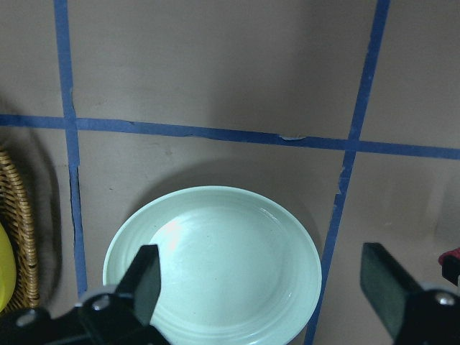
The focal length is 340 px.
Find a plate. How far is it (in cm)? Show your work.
Location: (240, 266)
Opposite edges: (104, 265), (320, 265)
Apparent span = 320 - 104 = 216 px
True span ≈ 19.0 cm
Depth = focal length · true span / apparent span = 340 · 19.0 / 216 = 29.9 cm
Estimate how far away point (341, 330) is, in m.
0.359
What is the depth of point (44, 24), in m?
0.250
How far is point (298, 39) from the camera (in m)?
0.258
